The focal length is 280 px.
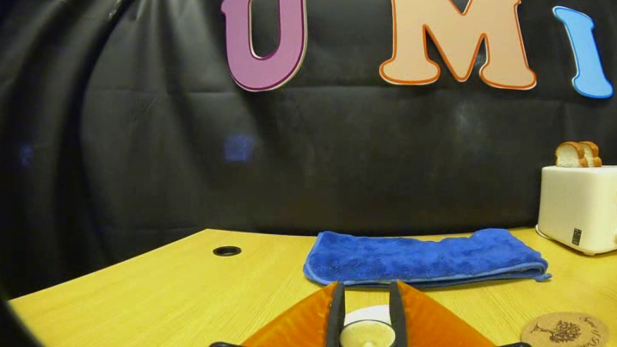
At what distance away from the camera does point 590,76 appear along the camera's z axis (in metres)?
0.336

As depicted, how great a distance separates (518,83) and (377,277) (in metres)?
0.486

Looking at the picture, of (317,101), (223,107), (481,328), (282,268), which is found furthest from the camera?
(223,107)

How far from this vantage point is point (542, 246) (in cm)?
34.0

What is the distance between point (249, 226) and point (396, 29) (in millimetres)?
564

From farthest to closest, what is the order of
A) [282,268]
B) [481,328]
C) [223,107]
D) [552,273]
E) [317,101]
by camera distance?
1. [223,107]
2. [317,101]
3. [282,268]
4. [552,273]
5. [481,328]

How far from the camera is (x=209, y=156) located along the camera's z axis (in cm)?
60.0

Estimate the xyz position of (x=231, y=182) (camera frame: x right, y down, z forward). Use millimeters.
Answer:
(-174, 22, 599)

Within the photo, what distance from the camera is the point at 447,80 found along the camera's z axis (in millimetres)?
435

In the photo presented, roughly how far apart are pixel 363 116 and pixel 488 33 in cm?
33.1

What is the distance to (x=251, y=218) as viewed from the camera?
23.92 inches

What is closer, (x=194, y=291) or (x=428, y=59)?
(x=194, y=291)

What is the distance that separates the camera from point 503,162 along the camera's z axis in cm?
43.7

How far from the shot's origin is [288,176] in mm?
564

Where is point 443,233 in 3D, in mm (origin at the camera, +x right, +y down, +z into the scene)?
(272, 145, 503)

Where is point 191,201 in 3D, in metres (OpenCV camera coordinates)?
(-0.284, 0.074, 0.619)

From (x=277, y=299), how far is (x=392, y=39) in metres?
0.518

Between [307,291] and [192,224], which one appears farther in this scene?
[192,224]

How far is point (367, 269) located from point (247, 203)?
0.360 m

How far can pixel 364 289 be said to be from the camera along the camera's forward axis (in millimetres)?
310

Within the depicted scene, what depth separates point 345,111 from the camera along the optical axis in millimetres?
500

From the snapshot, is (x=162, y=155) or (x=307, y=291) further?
(x=162, y=155)

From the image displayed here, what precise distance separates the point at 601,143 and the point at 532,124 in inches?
8.56
